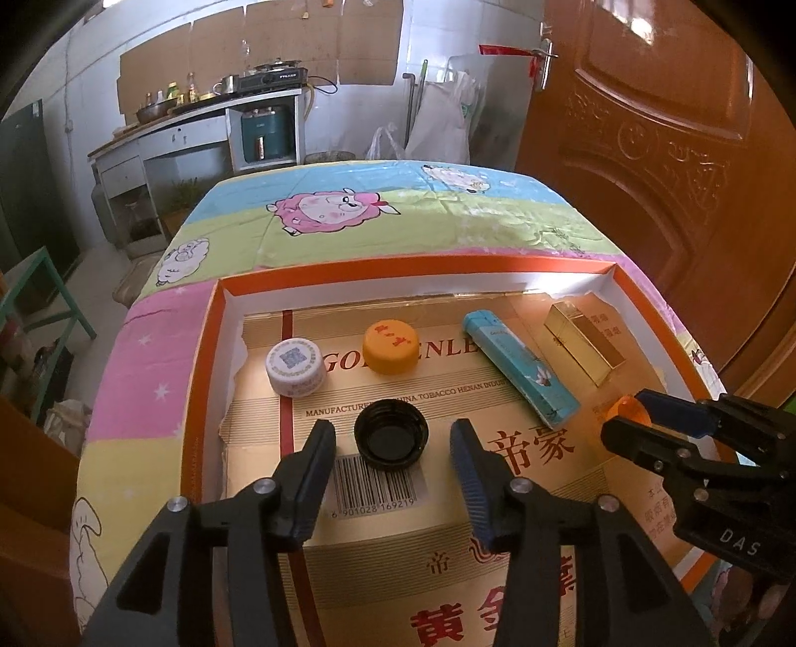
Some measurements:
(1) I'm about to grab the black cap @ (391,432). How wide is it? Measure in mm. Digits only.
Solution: 30
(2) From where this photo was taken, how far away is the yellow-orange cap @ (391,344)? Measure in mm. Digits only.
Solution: 153
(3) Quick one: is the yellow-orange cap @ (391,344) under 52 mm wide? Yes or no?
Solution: yes
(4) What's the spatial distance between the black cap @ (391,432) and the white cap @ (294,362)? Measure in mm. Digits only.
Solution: 57
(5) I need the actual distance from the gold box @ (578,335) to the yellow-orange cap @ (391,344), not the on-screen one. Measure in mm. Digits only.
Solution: 116
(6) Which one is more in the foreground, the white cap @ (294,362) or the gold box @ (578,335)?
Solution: white cap
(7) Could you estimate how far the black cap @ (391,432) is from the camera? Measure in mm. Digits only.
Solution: 126
